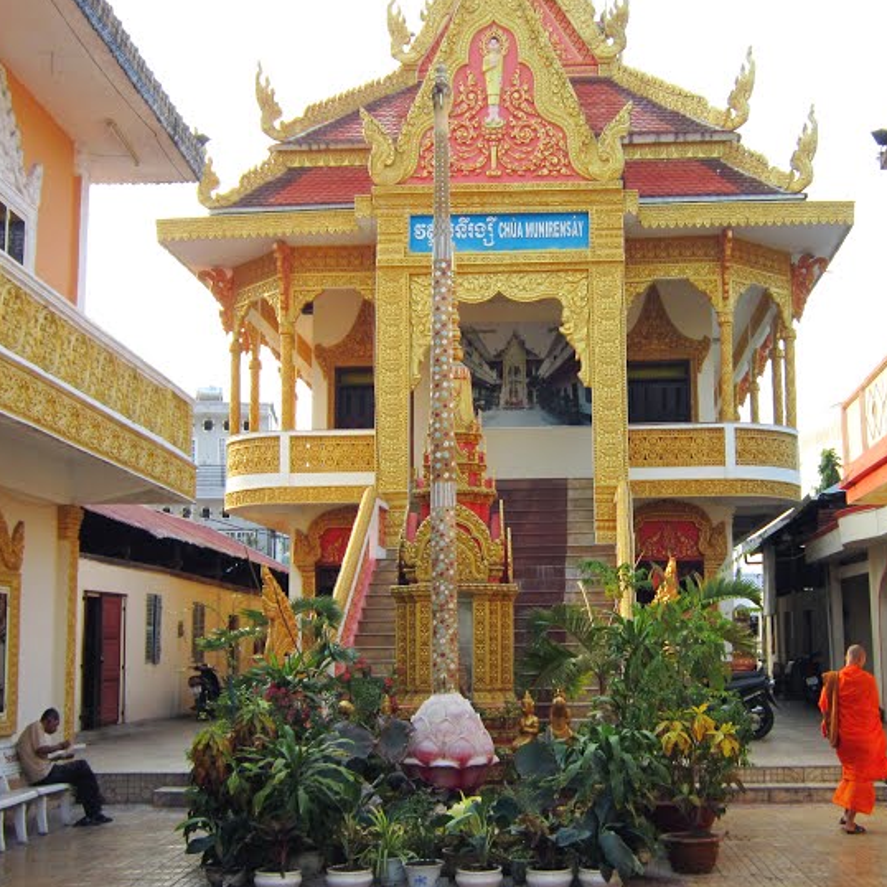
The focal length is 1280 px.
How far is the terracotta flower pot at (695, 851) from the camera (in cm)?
759.8
